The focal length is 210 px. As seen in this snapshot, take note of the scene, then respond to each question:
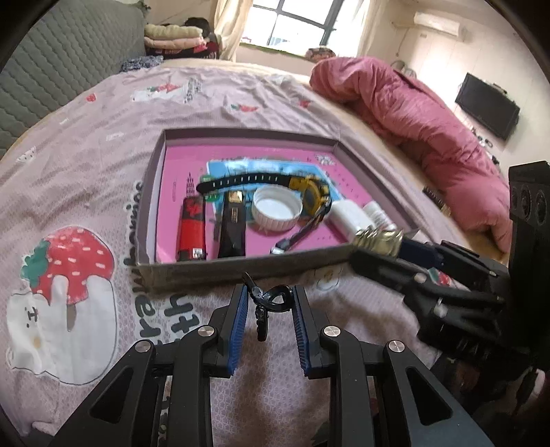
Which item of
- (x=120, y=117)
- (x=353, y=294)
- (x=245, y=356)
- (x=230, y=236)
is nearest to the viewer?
(x=245, y=356)

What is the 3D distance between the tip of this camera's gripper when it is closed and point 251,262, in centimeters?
2.8

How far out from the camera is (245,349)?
136 mm

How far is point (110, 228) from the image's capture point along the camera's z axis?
0.161m

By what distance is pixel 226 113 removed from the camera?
0.387 meters

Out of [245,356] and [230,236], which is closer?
[245,356]

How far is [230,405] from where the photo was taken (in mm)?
107

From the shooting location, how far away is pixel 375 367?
6.2 centimetres

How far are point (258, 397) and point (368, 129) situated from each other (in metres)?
0.876

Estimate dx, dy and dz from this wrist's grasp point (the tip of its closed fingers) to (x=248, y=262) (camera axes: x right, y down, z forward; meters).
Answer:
(-0.016, -0.016, 0.017)

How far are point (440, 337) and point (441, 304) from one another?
1.7 cm

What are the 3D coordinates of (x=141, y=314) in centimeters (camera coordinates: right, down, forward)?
(-9.4, 5.7, 12.5)

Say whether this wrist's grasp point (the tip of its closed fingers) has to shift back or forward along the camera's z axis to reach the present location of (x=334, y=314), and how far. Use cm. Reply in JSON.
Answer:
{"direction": "forward", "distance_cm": 4.2}

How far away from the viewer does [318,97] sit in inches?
32.51

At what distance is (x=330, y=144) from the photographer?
358 mm

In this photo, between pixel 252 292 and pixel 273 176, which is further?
pixel 273 176

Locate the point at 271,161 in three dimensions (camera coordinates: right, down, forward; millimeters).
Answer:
(0, -107, 294)

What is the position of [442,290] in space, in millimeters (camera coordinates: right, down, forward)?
(86, 28, 79)

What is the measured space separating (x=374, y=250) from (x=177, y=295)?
0.473ft

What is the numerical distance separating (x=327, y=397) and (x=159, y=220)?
211mm

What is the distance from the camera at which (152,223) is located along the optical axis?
171mm

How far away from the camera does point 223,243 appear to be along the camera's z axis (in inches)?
6.42

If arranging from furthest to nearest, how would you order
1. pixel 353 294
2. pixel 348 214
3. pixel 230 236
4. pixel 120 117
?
pixel 120 117 > pixel 348 214 > pixel 353 294 > pixel 230 236

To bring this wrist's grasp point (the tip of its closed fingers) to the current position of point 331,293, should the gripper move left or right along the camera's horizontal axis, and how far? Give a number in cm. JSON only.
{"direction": "right", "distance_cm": 5.5}

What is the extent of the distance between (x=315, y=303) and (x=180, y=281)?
112 millimetres

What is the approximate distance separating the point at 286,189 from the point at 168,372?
0.652 feet

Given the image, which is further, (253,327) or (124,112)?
(124,112)
